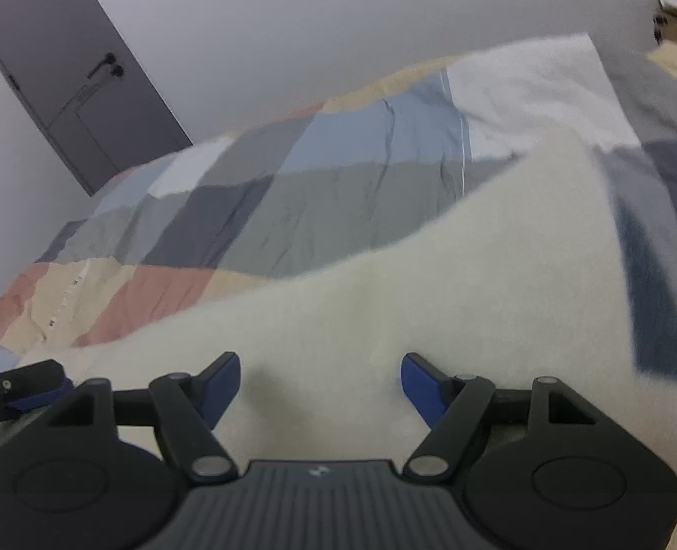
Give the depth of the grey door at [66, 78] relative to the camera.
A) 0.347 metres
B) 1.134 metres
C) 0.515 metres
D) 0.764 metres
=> B
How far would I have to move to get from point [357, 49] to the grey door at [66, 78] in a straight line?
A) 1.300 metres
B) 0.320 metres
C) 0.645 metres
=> A
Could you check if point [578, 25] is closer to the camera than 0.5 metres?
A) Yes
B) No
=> B
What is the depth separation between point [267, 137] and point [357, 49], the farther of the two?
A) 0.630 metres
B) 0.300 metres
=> B
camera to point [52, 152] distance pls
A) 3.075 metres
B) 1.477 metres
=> B
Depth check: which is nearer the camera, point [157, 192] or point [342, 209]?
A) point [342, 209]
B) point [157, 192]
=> A
